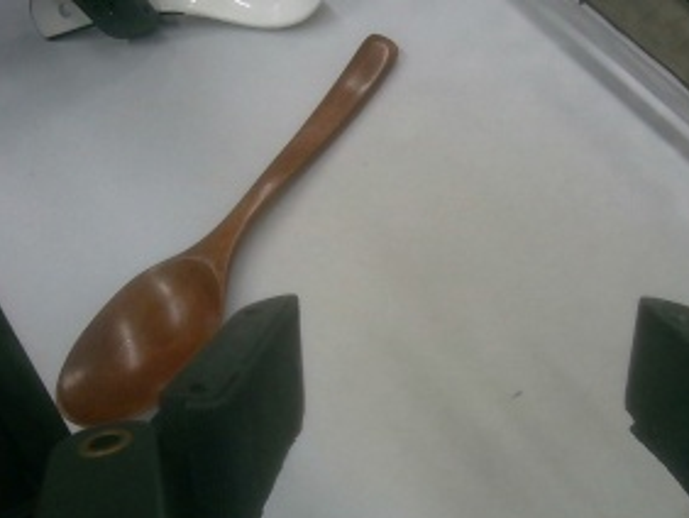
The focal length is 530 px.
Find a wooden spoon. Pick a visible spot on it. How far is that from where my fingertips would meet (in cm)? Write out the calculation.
Where the fingertips would meet: at (458, 334), depth ≈ 11.2 cm
Wooden spoon: at (157, 323), depth ≈ 17.6 cm
Ahead = object depth - fingertip depth = 17.6 - 11.2 = 6.4 cm
Right of the fingertips ≈ -9.5 cm
Down from the fingertips ≈ 0.1 cm
Distance = √(ahead² + right² + down²) = √(6.4² + (-9.5)² + 0.1²) = 11.5 cm
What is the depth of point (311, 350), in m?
0.189
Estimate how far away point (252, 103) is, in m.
0.220
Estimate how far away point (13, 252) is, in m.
0.205
